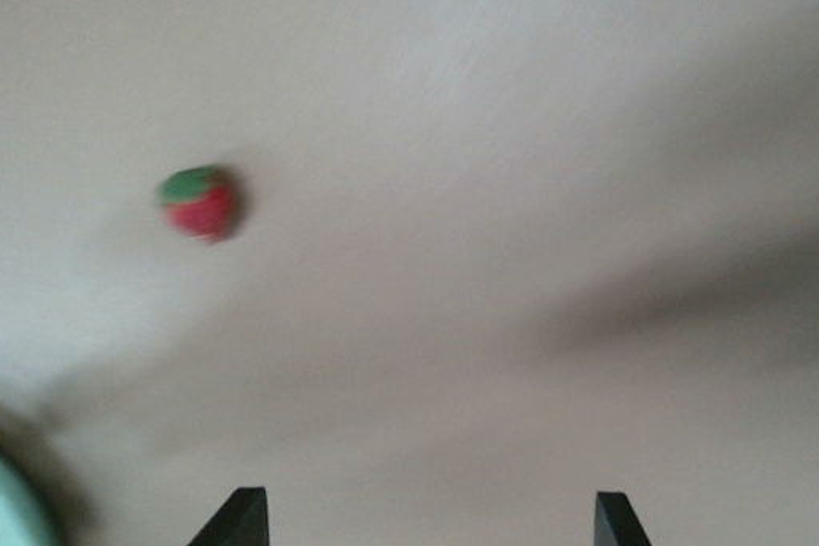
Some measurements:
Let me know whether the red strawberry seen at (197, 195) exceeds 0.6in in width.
Yes
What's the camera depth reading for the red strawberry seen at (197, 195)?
Close to 11.1in.
